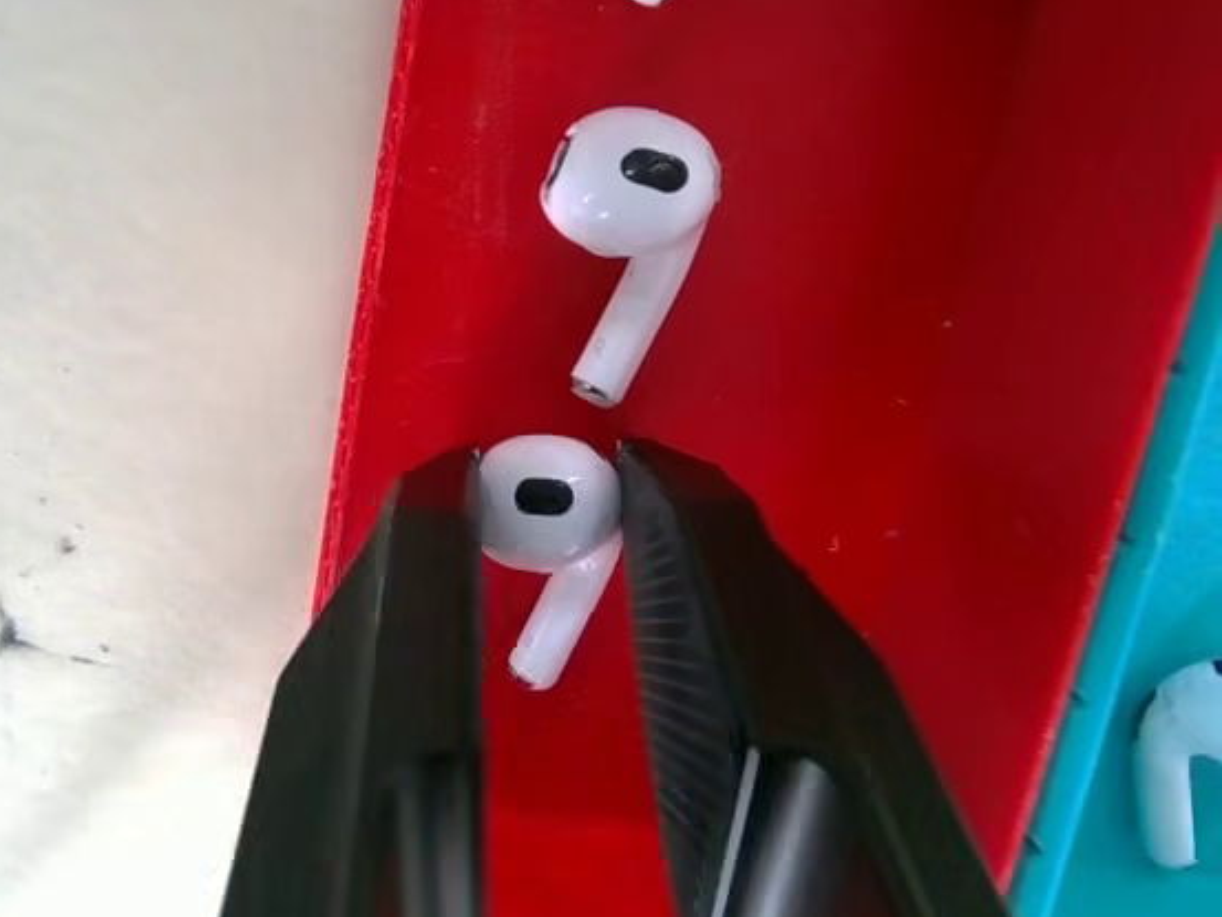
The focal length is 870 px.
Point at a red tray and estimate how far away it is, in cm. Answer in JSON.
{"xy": [982, 36], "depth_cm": 10.9}
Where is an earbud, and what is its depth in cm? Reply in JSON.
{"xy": [549, 520], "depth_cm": 9.4}
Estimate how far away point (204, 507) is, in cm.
11.5
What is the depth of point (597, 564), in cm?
10.6
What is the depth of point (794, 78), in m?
0.11
